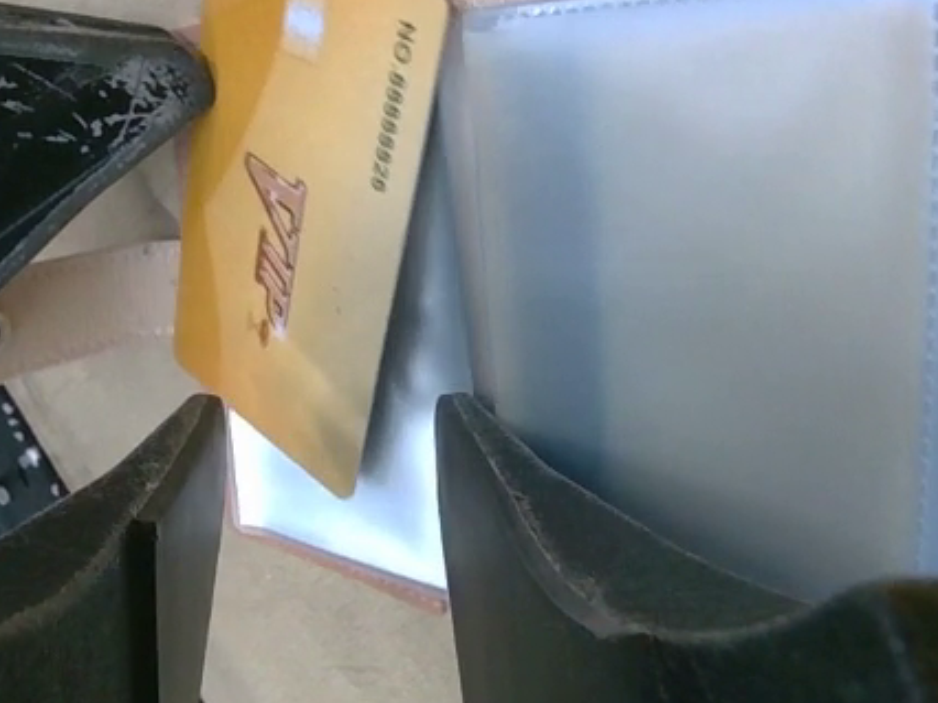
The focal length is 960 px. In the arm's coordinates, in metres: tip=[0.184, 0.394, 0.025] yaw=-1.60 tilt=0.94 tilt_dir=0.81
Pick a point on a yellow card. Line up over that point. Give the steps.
Yellow card: pixel (320, 31)
Going straight down, the gripper lands at: (363, 398)
Offset right in the image ≈ -0.012 m
Offset up in the image ≈ 0.057 m
Image right, in the arm's axes = (cos(yaw), sin(yaw)) = (cos(-1.60), sin(-1.60)) = (-0.029, -1.000)
Image up, in the arm's axes = (-sin(yaw), cos(yaw)) = (1.000, -0.029)
Move = offset right · image right + offset up · image up = -0.012 · (-0.029, -1.000) + 0.057 · (1.000, -0.029) = (0.057, 0.010) m
Target = tip + move = (0.184, 0.394) + (0.057, 0.010) = (0.241, 0.404) m
Distance to move = √(0.057² + 0.010²) = 0.058 m
Lined up already (within 0.02 m)? 0.058 ≥ 0.02, so no
